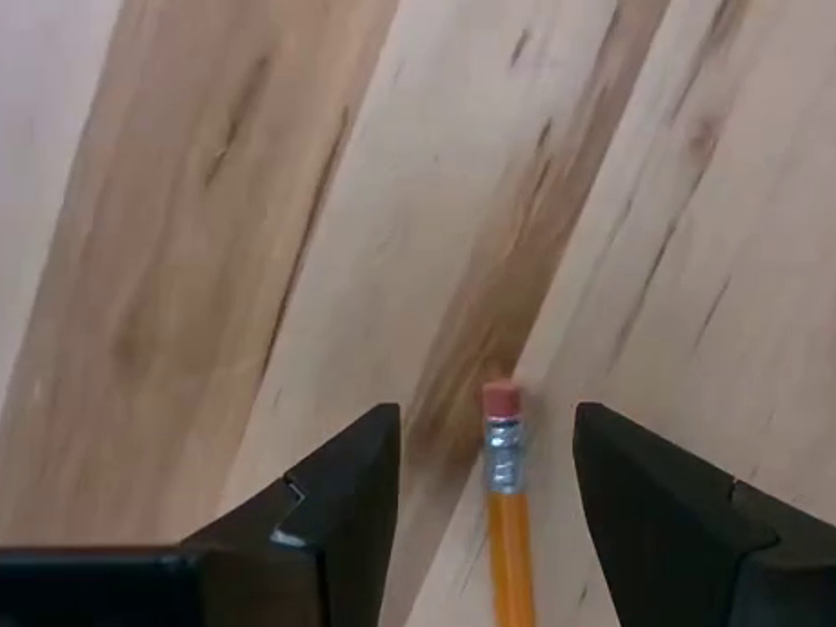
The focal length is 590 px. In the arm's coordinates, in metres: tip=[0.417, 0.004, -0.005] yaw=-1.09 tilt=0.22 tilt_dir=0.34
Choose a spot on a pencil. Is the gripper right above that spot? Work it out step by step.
Pencil: pixel (507, 511)
Where the gripper would land: (498, 432)
Error right in the picture: about 0.002 m
Error up in the picture: about -0.016 m
Picture right, in the arm's axes = (cos(yaw), sin(yaw)) = (cos(-1.09), sin(-1.09)) = (0.462, -0.887)
Picture up, in the arm's axes = (-sin(yaw), cos(yaw)) = (0.887, 0.462)
Move = error right * picture right + error up * picture up = 0.002 * (0.462, -0.887) + (-0.016) * (0.887, 0.462) = (-0.013, -0.009) m
New position = tip + move = (0.417, 0.004) + (-0.013, -0.009) = (0.404, -0.005) m
Distance to move = sqrt((-0.013)^2 + (-0.009)^2) = 0.016 m
Lined up (within 0.02 m)? 0.016 < 0.02, so yes
